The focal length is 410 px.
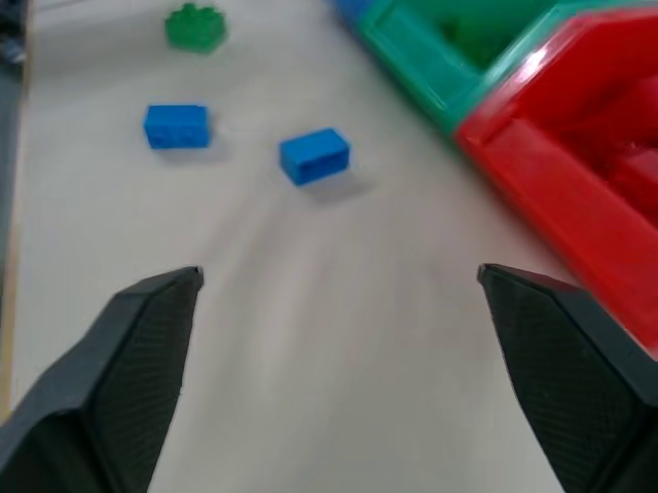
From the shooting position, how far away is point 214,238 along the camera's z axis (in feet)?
0.605

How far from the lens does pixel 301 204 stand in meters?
0.201

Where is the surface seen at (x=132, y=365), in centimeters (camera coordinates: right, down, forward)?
(-3.0, 1.9, 6.4)

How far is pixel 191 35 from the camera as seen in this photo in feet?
0.925

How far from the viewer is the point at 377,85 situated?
271 mm

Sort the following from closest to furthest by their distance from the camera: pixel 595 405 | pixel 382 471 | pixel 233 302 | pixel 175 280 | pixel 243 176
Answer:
1. pixel 595 405
2. pixel 175 280
3. pixel 382 471
4. pixel 233 302
5. pixel 243 176

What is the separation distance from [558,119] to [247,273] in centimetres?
16.8

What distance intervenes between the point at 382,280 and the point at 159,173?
0.127m

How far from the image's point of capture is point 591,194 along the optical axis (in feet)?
0.515

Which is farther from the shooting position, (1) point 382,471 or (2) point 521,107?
(2) point 521,107

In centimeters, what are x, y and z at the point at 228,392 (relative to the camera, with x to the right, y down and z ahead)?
(-3.3, 5.1, 14.0)

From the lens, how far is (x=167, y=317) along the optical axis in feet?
0.256

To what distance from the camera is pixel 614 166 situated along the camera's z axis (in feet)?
0.553

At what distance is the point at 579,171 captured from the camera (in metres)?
0.161

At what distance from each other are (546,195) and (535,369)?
11.5 centimetres

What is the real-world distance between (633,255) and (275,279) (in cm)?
13.5

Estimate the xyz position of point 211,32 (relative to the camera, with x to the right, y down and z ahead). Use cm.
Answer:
(-8.0, -15.2, 28.7)

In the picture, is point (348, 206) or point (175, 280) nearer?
point (175, 280)

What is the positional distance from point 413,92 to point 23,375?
22.4 cm

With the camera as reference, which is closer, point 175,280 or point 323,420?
point 175,280

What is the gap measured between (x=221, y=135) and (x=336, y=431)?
17.0cm

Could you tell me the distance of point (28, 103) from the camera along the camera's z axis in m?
0.238

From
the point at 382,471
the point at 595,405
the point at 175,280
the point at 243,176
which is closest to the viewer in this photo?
the point at 595,405
